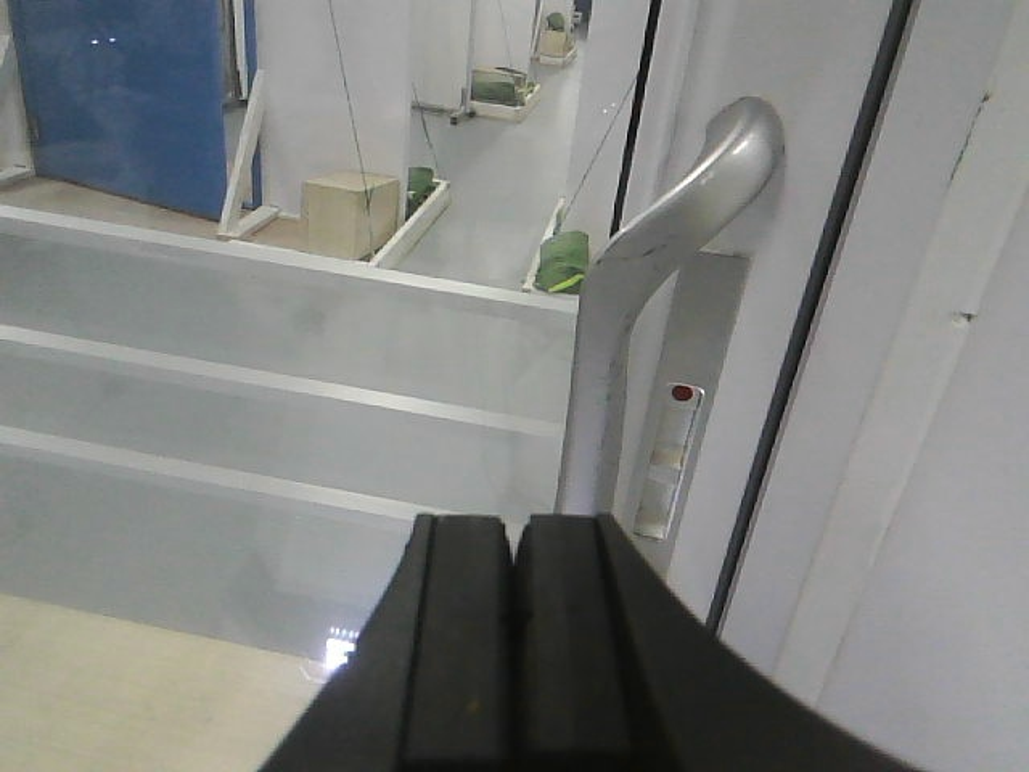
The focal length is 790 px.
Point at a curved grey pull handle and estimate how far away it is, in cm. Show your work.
Position in the image: (742, 153)
Endpoints: (561, 469), (740, 99)
Size in the image = √((740 − 561)² + (469 − 99)²) = 411 px
Real size ≈ 16.1 cm
Depth = focal length × real size / size in the image = 790 × 16.1 / 411 = 30.9 cm
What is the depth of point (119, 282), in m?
0.378
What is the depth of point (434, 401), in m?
0.376
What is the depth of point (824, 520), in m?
0.370
